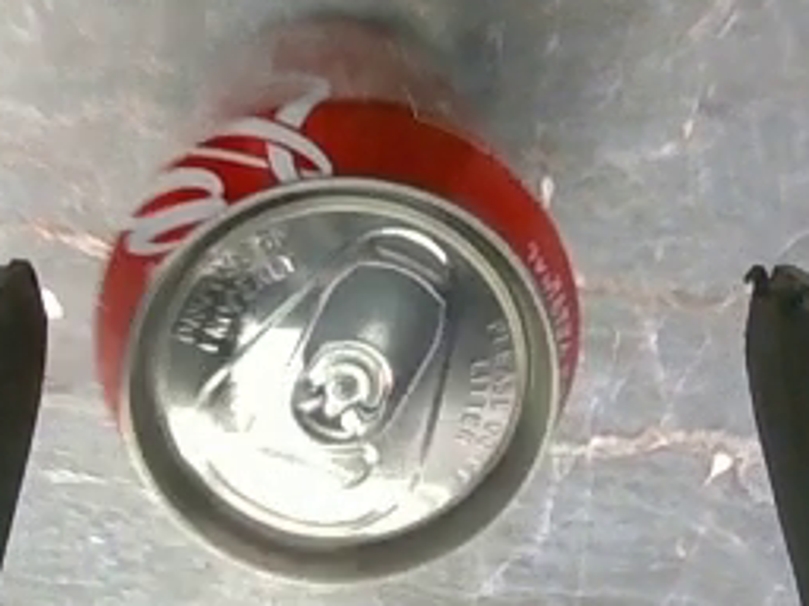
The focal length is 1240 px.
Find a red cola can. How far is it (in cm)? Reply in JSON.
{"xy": [339, 291], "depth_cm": 14.7}
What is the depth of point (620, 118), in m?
0.27
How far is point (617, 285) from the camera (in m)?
0.27
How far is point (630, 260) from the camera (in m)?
0.27
